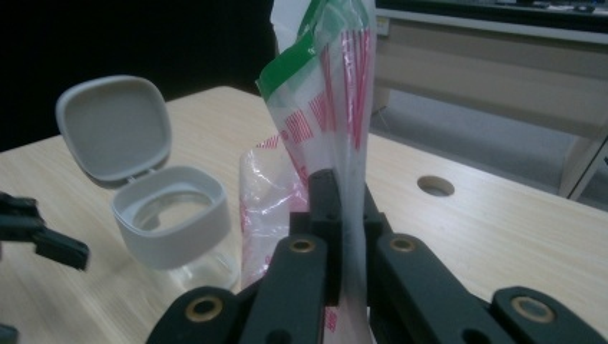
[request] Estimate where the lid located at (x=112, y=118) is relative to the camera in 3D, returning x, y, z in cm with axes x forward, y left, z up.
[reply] (23.4, 14.4, 4.0)
